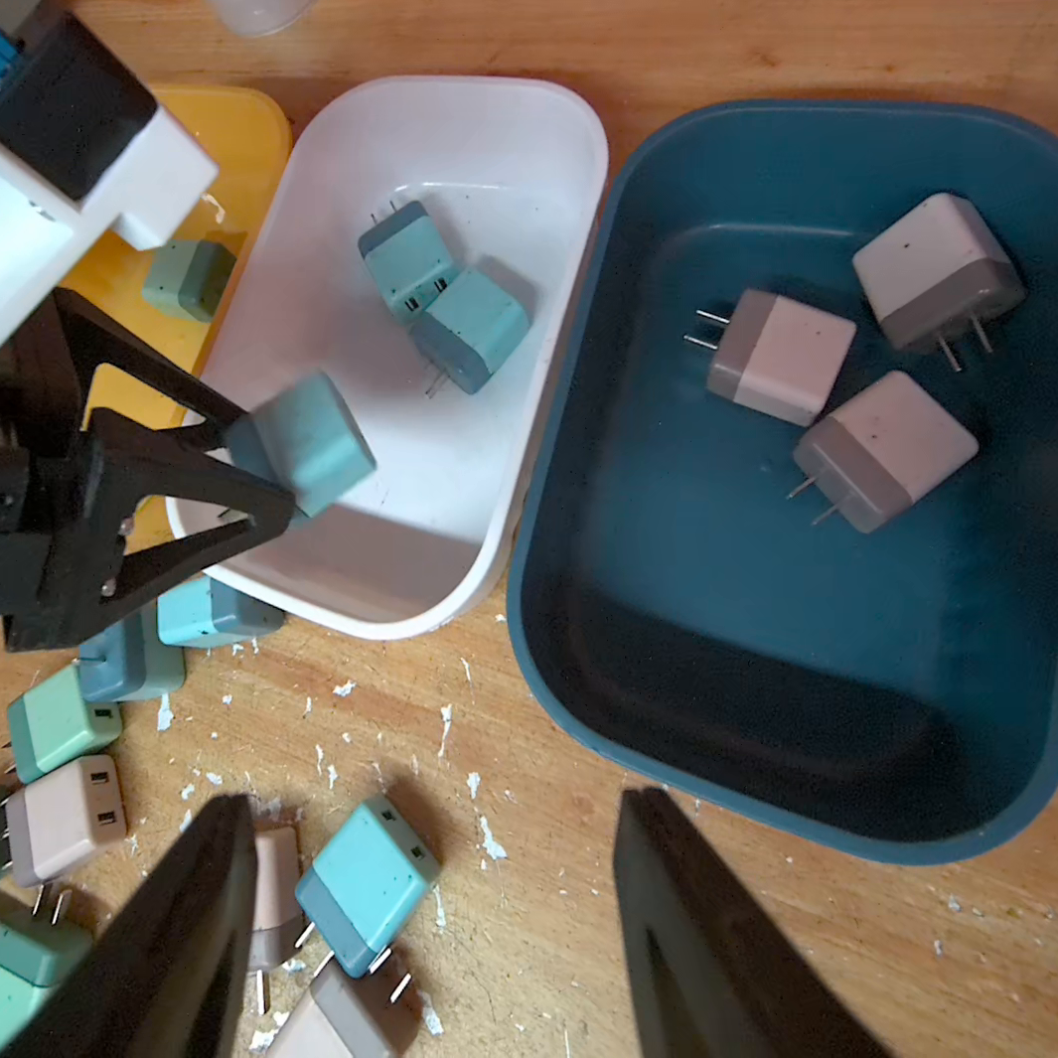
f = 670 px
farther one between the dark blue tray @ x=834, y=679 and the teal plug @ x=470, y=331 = The teal plug
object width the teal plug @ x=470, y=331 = 5 centimeters
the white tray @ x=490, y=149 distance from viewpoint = 36 centimeters
